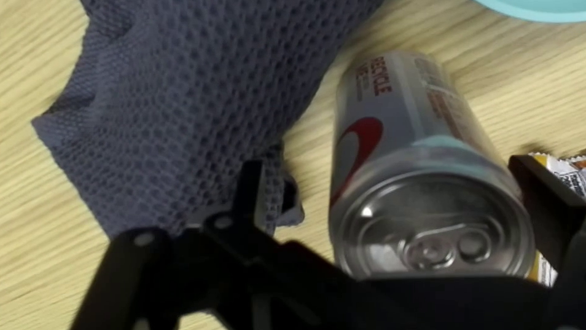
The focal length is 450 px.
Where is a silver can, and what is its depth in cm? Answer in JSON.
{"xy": [429, 217], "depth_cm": 12.2}
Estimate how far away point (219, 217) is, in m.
0.114
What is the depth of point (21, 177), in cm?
25.4
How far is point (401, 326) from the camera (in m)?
0.071
